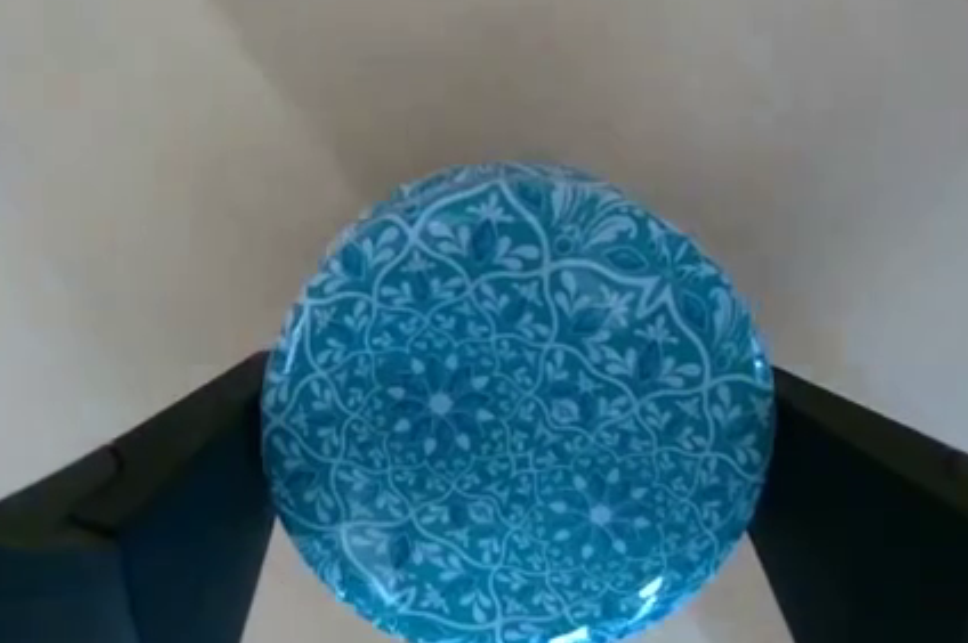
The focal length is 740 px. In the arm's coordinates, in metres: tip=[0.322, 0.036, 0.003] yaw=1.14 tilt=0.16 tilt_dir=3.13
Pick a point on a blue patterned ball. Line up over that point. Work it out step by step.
Blue patterned ball: pixel (512, 413)
Where the gripper would land: (513, 386)
Error right in the picture ~ -0.002 m
Error up in the picture ~ 0.006 m, ignoring height (the point only appears below the landing spot because of the viewpoint)
Picture right, in the arm's axes = (cos(yaw), sin(yaw)) = (cos(1.14), sin(1.14)) = (0.418, 0.909)
Picture up, in the arm's axes = (-sin(yaw), cos(yaw)) = (-0.909, 0.418)
Move = error right * picture right + error up * picture up = -0.002 * (0.418, 0.909) + 0.006 * (-0.909, 0.418) = (-0.006, 0.001) m
Goal = tip + move = (0.322, 0.036) + (-0.006, 0.001) = (0.316, 0.037) m
Distance to move = sqrt((-0.006)**2 + 0.001**2) = 0.006 m
Lined up to begin with (within 0.02 m)? 0.006 < 0.02, so yes
